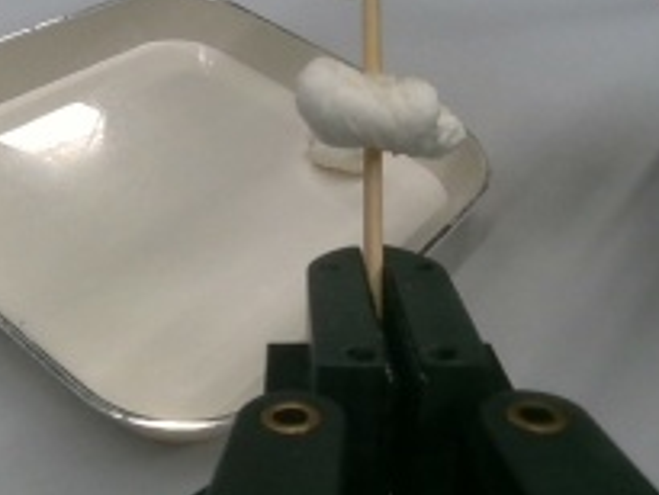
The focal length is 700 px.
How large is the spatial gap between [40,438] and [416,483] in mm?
102

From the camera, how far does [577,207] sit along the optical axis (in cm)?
24.4

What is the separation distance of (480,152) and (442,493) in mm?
160

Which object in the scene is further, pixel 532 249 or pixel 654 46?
pixel 654 46

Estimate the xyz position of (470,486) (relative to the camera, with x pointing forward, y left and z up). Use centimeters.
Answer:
(7.5, -1.5, -2.6)

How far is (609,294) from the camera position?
8.50 inches

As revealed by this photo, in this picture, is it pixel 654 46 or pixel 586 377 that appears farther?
pixel 654 46

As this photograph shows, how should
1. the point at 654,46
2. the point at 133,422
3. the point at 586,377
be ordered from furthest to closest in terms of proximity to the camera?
the point at 654,46 → the point at 586,377 → the point at 133,422

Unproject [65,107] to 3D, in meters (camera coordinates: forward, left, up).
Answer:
(0.229, 0.088, 0.046)

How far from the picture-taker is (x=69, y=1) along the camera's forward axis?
283 millimetres

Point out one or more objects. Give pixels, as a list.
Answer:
- thin wooden skewer [374,204]

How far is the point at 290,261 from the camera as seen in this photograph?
19.8 centimetres

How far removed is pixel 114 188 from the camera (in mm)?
207

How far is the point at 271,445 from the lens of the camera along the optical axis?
6.7cm

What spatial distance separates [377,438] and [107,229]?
136 millimetres

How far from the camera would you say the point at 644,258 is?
23.1 cm

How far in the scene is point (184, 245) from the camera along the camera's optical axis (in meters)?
0.20

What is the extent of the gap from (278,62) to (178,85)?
0.123ft
